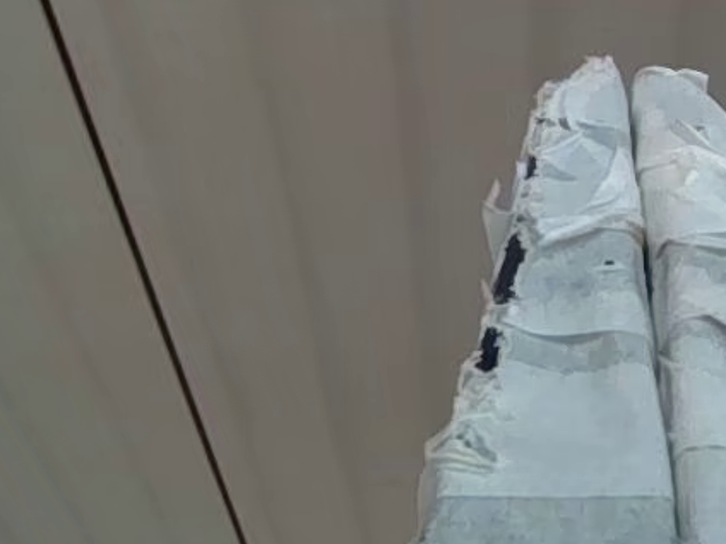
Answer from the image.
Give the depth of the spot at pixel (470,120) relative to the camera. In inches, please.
around 14.4 inches
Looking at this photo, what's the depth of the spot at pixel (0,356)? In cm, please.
around 50.1 centimetres
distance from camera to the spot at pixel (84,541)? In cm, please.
around 63.1 centimetres
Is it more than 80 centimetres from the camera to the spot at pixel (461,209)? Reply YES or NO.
NO
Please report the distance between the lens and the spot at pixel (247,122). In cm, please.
around 37.9 centimetres
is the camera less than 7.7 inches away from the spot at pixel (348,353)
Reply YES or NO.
NO
